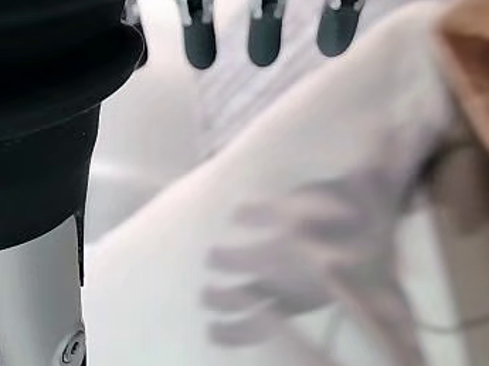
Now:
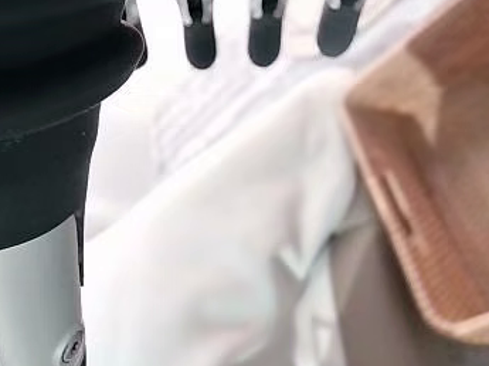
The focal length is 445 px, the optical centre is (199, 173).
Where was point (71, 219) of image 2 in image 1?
on the gripper
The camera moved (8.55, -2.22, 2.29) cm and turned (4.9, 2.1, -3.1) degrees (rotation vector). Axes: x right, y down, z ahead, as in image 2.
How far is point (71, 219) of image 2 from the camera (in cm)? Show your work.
In image 1: it moves with the camera, so can't triangulate
Estimated depth: about 10.0 cm
